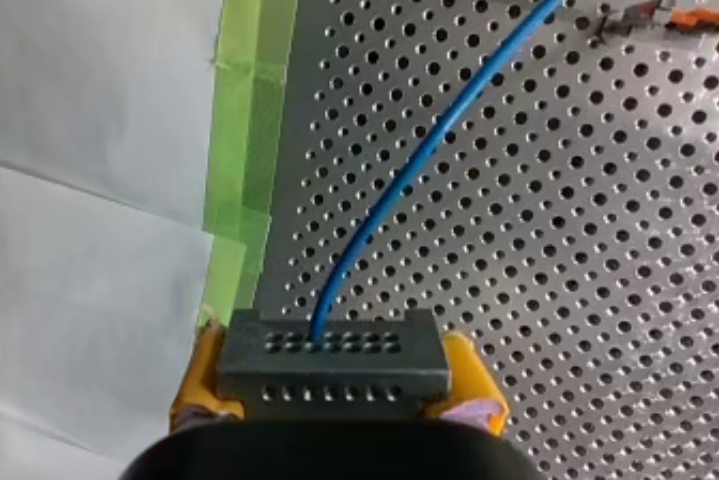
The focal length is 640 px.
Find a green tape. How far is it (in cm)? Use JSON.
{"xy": [272, 7], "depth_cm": 42.2}
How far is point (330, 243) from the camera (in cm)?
46.2
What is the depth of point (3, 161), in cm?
51.3
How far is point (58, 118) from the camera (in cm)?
48.7
